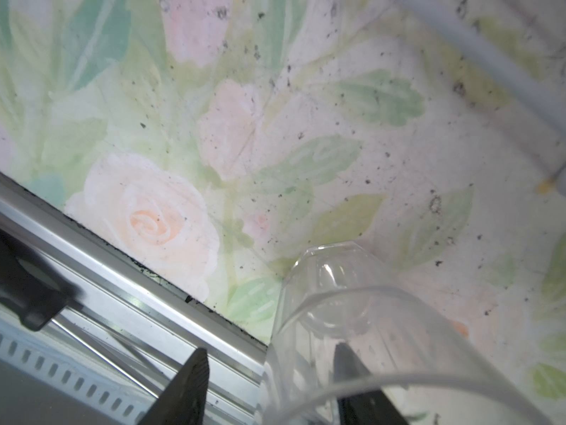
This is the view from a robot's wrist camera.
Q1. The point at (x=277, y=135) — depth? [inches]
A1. Roughly 4.9 inches.

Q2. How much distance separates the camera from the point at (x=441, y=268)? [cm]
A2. It's 14.3 centimeters away.

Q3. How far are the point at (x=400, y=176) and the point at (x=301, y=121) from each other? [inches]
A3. ~2.3 inches

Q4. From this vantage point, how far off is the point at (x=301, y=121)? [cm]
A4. Depth: 12.2 centimeters.

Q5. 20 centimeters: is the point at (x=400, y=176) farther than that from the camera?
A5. nope

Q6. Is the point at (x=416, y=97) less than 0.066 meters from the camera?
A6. nope

